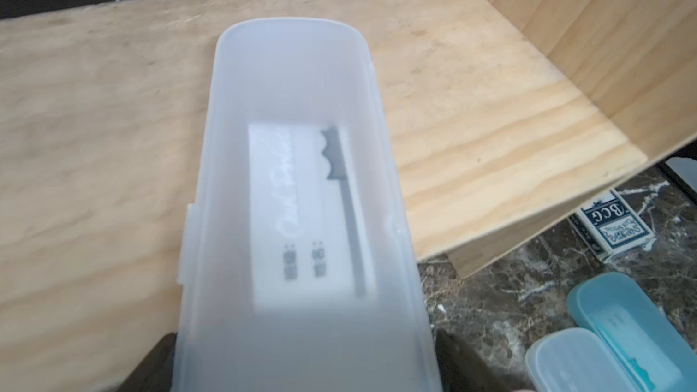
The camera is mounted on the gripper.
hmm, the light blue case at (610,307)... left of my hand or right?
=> right
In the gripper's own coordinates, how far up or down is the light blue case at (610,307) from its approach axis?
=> down 6.2 in
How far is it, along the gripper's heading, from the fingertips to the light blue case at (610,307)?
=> 6.0 in
